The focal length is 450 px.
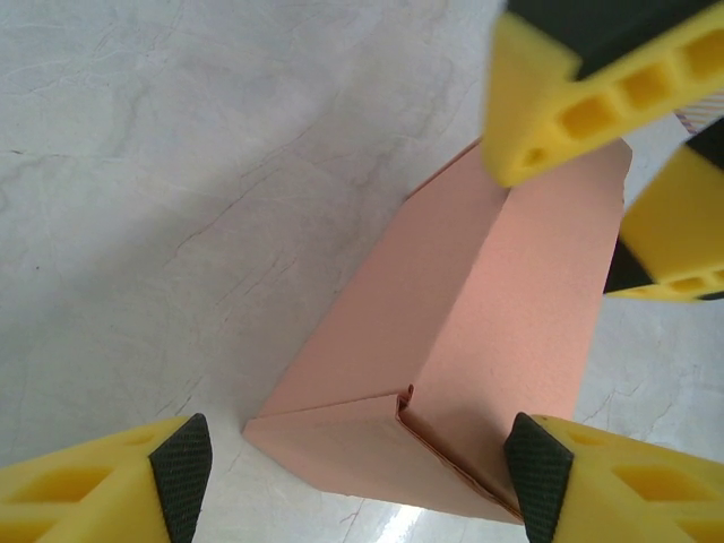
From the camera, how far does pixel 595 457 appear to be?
67 mm

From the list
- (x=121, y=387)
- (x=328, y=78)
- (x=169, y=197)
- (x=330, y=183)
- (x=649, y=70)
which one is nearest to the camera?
(x=649, y=70)

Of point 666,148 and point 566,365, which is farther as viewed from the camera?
point 666,148

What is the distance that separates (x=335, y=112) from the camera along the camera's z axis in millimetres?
244

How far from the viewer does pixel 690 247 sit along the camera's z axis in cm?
14.6

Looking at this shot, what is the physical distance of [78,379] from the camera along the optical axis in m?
0.145

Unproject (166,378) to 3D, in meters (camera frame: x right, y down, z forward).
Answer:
(-0.068, 0.038, 0.159)

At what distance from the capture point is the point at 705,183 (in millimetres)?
151

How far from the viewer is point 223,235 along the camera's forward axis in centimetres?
18.8

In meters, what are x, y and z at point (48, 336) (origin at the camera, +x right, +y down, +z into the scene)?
(-0.102, 0.021, 0.146)

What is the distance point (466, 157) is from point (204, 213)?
0.384 ft

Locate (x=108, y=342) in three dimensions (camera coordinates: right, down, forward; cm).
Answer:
(-8.6, 2.4, 15.3)

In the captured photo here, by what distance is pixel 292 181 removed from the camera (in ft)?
0.704

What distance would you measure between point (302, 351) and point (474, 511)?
9.9 cm

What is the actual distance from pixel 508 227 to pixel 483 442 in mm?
59

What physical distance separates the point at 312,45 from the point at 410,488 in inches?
9.32

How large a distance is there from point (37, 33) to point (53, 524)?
0.657ft

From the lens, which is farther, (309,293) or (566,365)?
(309,293)

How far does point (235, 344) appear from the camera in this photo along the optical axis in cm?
17.5

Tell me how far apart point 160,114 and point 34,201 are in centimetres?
6.3

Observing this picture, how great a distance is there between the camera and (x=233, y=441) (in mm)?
162

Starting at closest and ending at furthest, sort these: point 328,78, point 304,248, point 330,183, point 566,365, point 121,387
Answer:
point 566,365 → point 121,387 → point 304,248 → point 330,183 → point 328,78

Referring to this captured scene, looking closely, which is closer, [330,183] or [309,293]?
[309,293]
